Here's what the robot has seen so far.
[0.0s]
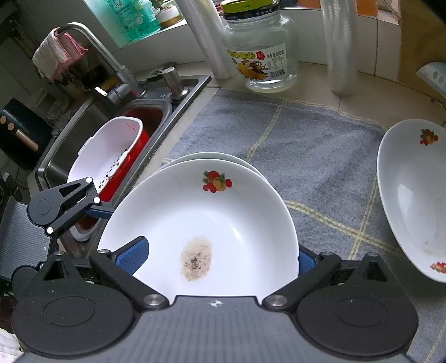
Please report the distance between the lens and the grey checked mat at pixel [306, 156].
8.4 in
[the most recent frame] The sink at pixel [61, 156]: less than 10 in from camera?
no
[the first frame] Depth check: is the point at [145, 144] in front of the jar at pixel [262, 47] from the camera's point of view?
no
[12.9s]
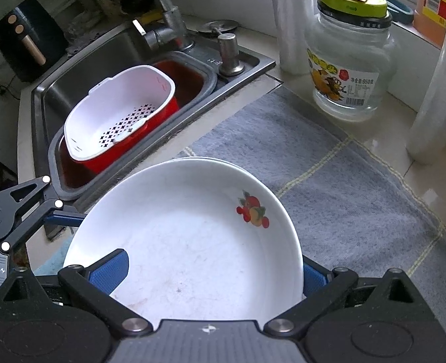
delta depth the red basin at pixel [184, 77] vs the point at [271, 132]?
5.0 in
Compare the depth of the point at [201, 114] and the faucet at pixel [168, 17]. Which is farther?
the faucet at pixel [168, 17]
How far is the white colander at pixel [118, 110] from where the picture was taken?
18.6 in
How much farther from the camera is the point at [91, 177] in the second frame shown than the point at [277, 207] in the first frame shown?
8.6 in
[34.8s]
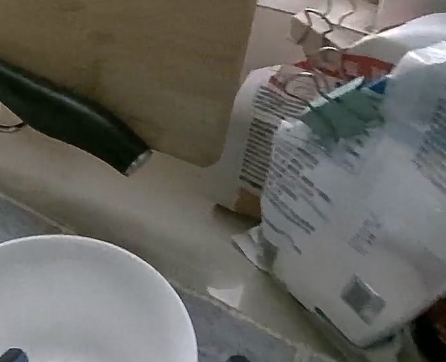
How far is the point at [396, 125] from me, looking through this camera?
7.2 in
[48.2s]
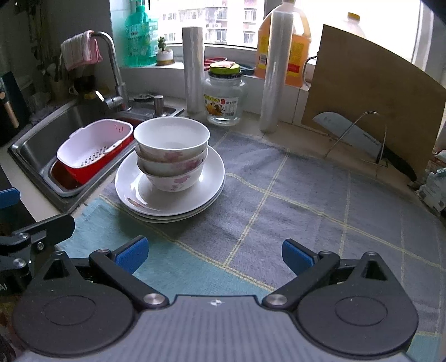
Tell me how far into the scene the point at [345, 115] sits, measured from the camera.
14.4 in
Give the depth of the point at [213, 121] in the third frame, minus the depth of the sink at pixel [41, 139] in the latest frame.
-15.6 in
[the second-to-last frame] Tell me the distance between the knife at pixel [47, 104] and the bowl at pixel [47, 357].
5.2 in
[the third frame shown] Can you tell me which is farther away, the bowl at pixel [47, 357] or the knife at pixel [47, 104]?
the knife
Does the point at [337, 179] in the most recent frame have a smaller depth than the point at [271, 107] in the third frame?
no
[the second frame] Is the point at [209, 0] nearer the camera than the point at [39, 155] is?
no
